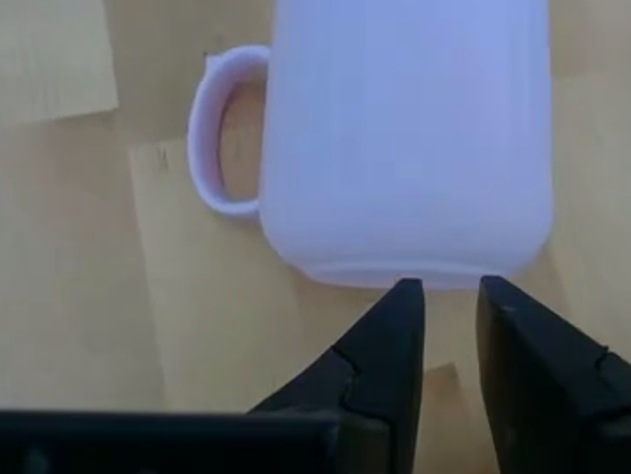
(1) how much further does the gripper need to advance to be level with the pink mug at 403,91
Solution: around 38 millimetres
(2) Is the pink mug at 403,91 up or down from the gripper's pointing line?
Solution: up
